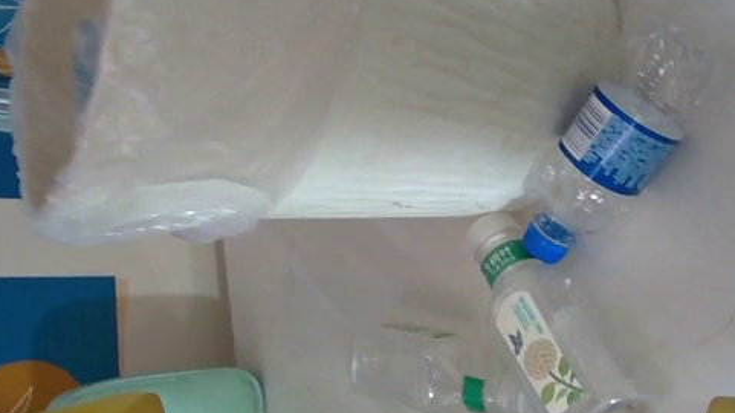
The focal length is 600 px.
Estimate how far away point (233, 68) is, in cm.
21.7
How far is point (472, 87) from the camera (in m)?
0.306
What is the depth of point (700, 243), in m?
0.340
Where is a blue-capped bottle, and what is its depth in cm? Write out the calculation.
Position in the image: (624, 133)
Endpoints: (533, 255), (690, 44)
Span in the image = sqrt((690 - 533)^2 + (255 - 44)^2) = 263 px
Real span: about 15.3 cm
Depth = focal length * real span / span in the image = 600 * 15.3 / 263 = 34.9 cm
